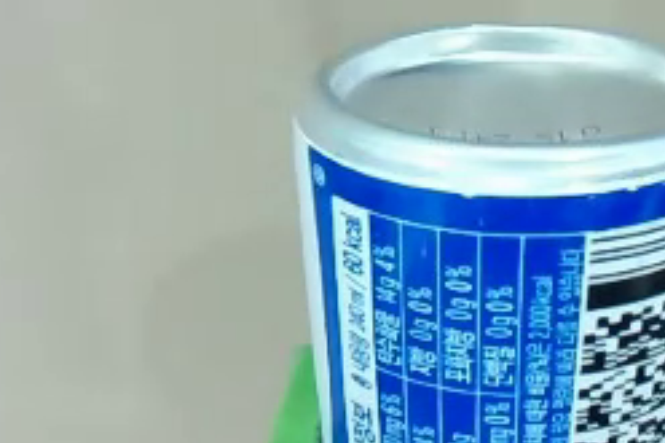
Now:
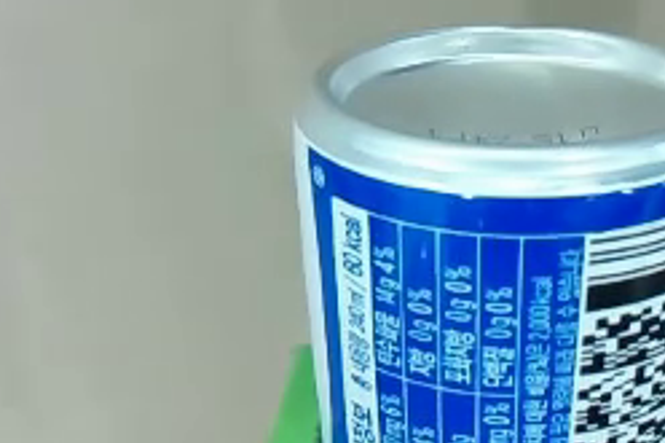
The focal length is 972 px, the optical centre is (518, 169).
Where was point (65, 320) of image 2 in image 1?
out of view
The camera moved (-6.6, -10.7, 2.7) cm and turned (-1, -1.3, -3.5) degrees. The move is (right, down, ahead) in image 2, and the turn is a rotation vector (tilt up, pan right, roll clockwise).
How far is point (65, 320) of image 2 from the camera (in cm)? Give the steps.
Same point in image 1: out of view, so can't triangulate
Depth ≈ 20.7 cm
